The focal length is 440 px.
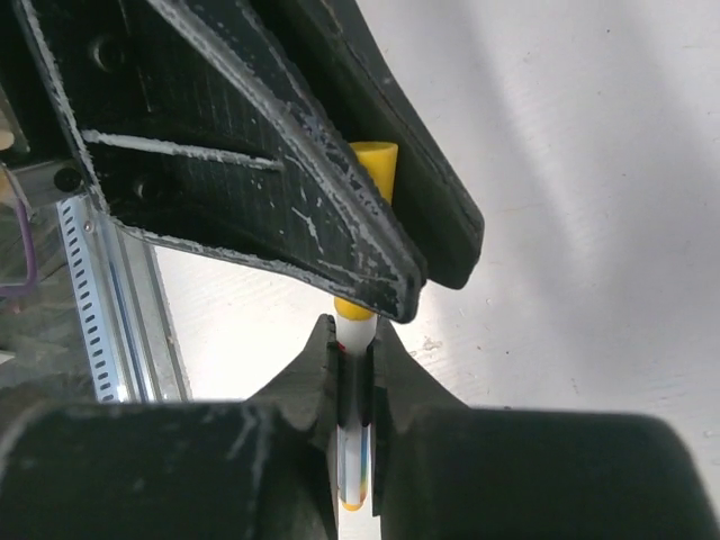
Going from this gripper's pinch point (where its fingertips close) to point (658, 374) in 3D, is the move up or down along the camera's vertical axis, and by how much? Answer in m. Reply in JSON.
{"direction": "down", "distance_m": 0.030}

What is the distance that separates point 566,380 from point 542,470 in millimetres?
214

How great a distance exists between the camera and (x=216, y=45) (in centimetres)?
7.1

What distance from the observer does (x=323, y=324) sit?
0.434ft

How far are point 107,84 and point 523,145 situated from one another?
0.197 metres

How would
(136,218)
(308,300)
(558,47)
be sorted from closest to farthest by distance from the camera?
(136,218), (558,47), (308,300)

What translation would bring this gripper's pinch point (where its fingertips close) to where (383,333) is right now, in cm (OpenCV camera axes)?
(0.7, -0.1, -2.8)

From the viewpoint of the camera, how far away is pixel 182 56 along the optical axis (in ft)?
0.273

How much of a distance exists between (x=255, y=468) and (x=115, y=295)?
1.346 feet

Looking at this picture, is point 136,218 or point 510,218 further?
point 510,218

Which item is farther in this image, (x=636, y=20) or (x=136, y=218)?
(x=636, y=20)

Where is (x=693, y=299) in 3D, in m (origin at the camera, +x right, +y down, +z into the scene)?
(0.150, 0.012, 0.196)

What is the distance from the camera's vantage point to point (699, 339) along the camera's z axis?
19.6cm

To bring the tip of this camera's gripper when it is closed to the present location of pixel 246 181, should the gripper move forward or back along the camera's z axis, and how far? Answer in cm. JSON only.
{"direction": "back", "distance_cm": 6.2}

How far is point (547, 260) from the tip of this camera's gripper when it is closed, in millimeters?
125

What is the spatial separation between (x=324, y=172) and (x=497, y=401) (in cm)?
20.1

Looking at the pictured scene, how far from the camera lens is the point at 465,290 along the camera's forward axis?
0.800 feet

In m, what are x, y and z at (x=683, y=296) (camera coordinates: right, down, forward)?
(0.147, 0.011, 0.198)

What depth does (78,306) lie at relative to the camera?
0.415 m

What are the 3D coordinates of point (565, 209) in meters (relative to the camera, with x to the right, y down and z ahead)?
(0.103, -0.032, 0.220)

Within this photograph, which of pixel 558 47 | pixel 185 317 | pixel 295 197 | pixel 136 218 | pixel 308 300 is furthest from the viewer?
pixel 185 317

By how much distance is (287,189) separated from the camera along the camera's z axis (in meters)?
0.081

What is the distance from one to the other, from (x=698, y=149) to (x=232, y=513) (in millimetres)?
241

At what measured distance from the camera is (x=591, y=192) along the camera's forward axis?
215 mm

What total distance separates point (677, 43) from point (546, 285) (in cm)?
12.5

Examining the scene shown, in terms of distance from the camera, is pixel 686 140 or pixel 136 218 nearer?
pixel 136 218

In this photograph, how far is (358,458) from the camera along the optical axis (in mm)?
122
